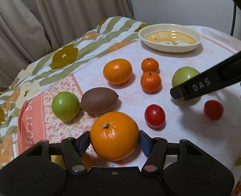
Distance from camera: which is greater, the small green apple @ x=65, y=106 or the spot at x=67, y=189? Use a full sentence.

Looking at the small green apple @ x=65, y=106 and the spot at x=67, y=189, the one further back is the small green apple @ x=65, y=106.

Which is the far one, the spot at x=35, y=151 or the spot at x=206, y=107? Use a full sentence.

Of the spot at x=35, y=151 and the spot at x=206, y=107, the one sitting further away is the spot at x=206, y=107.

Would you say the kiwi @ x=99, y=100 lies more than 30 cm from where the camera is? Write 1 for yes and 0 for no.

0

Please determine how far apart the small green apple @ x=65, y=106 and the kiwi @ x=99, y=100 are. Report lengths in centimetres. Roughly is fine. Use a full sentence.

Measured in 3D, the distance from the small green apple @ x=65, y=106 to the kiwi @ x=99, y=100 is 6 cm.

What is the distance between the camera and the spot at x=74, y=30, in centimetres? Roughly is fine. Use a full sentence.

The picture puts the spot at x=74, y=30 at a depth of 114 cm.

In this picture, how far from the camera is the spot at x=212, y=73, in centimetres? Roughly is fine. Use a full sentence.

The range from the camera to the spot at x=212, y=73 is 8 cm.

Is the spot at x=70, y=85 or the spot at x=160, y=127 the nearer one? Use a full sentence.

In the depth comparison of the spot at x=70, y=85 and the spot at x=160, y=127, the closer one is the spot at x=160, y=127.

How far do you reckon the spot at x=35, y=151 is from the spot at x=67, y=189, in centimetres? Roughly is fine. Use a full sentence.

In the real scene, the spot at x=35, y=151 and the spot at x=67, y=189 are separated by 5 cm, point to point.

